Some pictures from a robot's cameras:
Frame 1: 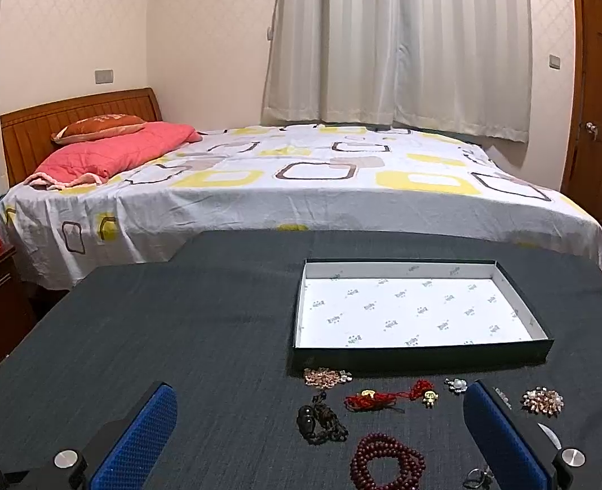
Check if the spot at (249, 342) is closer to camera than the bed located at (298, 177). yes
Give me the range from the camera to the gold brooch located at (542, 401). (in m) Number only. 0.29
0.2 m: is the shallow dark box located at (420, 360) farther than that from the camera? yes
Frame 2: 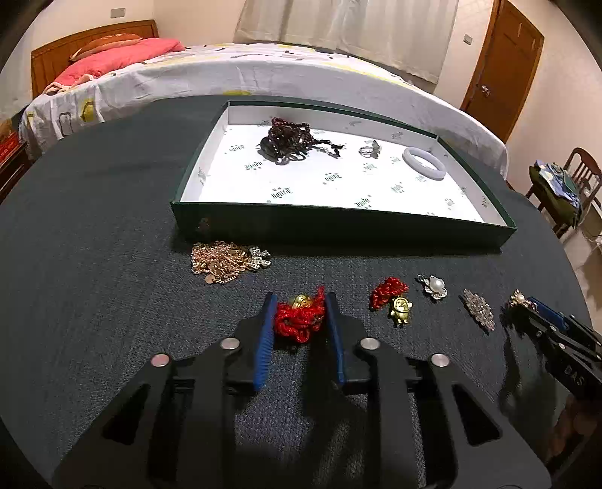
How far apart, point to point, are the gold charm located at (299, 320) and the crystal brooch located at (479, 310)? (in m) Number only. 0.14
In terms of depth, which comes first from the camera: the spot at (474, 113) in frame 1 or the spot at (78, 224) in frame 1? spot at (78, 224) in frame 1
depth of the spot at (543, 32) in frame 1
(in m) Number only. 1.53
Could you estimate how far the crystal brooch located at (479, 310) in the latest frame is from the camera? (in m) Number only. 0.14
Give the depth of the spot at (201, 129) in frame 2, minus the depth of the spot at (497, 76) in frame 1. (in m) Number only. -1.45
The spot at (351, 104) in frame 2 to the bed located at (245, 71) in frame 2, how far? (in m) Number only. 0.27
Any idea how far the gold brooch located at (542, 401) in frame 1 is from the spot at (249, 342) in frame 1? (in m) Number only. 0.36
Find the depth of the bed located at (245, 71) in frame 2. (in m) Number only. 0.43
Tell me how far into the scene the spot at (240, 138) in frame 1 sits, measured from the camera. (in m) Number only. 1.74
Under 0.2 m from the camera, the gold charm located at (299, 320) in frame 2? yes
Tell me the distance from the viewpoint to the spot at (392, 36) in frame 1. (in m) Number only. 1.73
